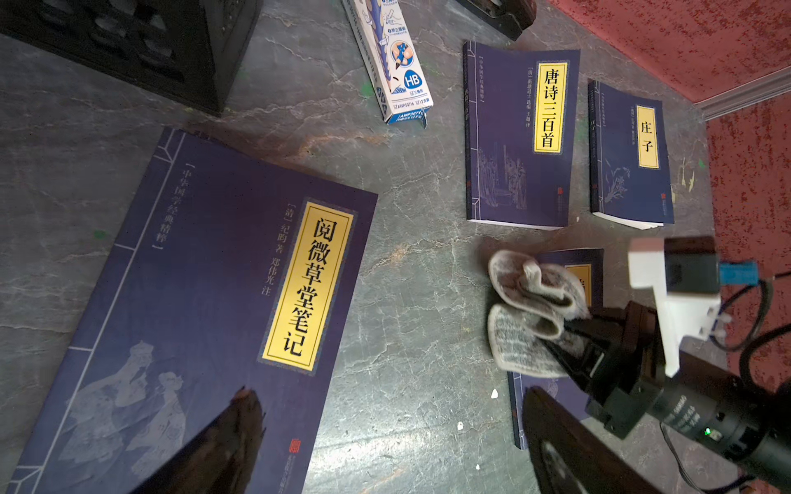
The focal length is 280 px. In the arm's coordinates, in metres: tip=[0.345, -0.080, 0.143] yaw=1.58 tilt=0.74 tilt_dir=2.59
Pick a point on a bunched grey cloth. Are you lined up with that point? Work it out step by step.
Bunched grey cloth: at (526, 307)
Spot straight below the gripper: (333, 352)
Offset right in the image ≈ 0.190 m
Offset up in the image ≈ 0.017 m
Image right, in the arm's axes = (cos(yaw), sin(yaw)) = (cos(1.58), sin(1.58)) = (-0.009, 1.000)
Image up, in the arm's axes = (-sin(yaw), cos(yaw)) = (-1.000, -0.009)
Move = offset right × image right + offset up × image up = 0.190 × (-0.009, 1.000) + 0.017 × (-1.000, -0.009) = (-0.019, 0.190) m
New position = tip + move = (0.345, -0.080) + (-0.019, 0.190) = (0.326, 0.110) m
Distance to move = √((-0.019)² + 0.190²) = 0.191 m
Lined up (within 0.02 m)? 0.191 ≥ 0.02, so no
